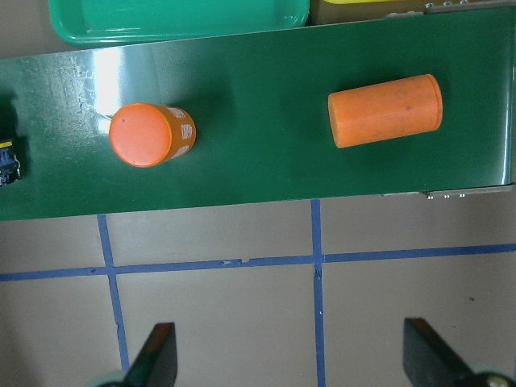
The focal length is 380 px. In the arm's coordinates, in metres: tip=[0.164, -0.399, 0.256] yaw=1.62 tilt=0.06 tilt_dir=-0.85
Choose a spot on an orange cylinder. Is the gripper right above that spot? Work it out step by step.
Orange cylinder: pixel (400, 108)
Where the gripper would land: (282, 209)
Gap right in the picture ≈ 0.090 m
Gap up in the picture ≈ 0.100 m
Picture right, in the arm's axes = (cos(yaw), sin(yaw)) = (cos(1.62), sin(1.62)) = (-0.049, 0.999)
Picture up, in the arm's axes = (-sin(yaw), cos(yaw)) = (-0.999, -0.049)
Move = gap right × picture right + gap up × picture up = 0.090 × (-0.049, 0.999) + 0.100 × (-0.999, -0.049) = (-0.104, 0.085) m
Goal = tip + move = (0.164, -0.399) + (-0.104, 0.085) = (0.060, -0.314) m
Distance to move = √((-0.104)² + 0.085²) = 0.134 m
Lined up (within 0.02 m)? 0.134 ≥ 0.02, so no
